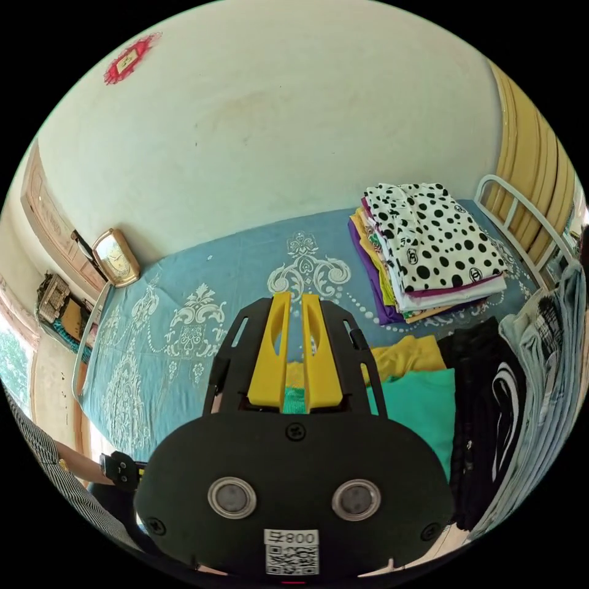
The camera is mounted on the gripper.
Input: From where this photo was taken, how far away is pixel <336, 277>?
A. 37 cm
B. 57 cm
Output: B
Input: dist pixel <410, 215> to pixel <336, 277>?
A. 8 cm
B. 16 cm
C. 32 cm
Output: C
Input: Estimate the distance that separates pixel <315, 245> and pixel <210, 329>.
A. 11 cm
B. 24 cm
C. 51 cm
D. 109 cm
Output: C
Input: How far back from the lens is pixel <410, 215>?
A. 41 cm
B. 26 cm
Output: A
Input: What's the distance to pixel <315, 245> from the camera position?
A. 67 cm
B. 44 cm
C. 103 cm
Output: A
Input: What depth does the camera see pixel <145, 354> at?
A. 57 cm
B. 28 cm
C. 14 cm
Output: A
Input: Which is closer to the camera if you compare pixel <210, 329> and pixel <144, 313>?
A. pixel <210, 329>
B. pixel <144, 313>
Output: A
